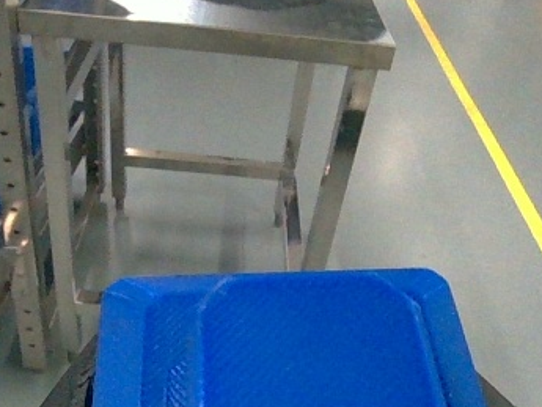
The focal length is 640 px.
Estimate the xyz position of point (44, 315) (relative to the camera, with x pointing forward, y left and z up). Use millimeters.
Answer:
(1208, 444, -220)

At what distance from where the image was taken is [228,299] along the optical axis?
75mm

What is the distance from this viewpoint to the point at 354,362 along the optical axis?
0.234 feet

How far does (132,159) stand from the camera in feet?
5.62

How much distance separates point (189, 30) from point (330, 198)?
37.0cm

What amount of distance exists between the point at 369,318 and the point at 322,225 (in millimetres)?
1048

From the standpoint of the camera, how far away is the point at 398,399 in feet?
0.23

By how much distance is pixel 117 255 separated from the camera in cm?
165.1

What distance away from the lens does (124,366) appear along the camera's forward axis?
0.241 ft

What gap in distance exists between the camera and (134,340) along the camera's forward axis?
7.4 cm

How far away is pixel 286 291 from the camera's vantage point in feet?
0.25

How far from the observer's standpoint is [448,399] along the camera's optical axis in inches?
3.03

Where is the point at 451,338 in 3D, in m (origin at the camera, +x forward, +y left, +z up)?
(0.077, -0.021, -0.016)

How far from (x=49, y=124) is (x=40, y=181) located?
12.5 centimetres

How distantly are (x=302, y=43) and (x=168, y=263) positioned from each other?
88.7cm

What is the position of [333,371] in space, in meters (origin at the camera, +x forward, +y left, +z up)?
(0.070, -0.007, -0.019)

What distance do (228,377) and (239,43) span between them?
883mm

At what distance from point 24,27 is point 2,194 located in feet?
0.93
